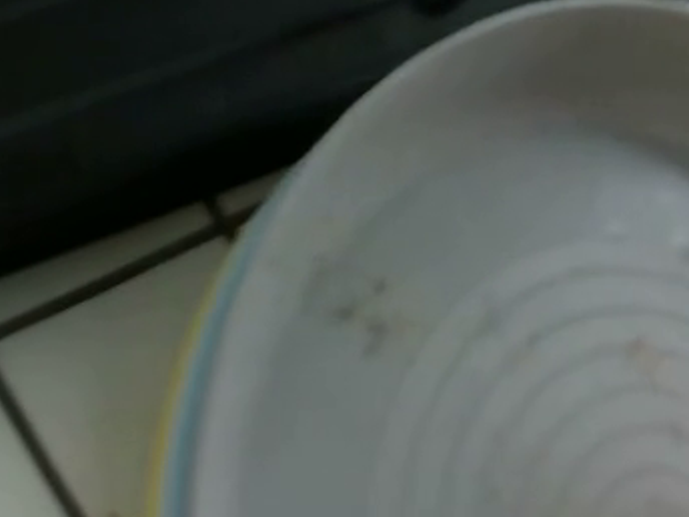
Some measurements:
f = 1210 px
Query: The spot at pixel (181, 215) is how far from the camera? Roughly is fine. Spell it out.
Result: Twenty-three centimetres
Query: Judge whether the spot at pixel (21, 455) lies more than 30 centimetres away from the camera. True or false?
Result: False
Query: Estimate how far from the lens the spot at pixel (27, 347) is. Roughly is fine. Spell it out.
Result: Twenty-one centimetres
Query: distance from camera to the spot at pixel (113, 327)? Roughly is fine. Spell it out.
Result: Twenty-two centimetres
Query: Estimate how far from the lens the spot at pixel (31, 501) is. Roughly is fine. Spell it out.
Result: Twenty centimetres
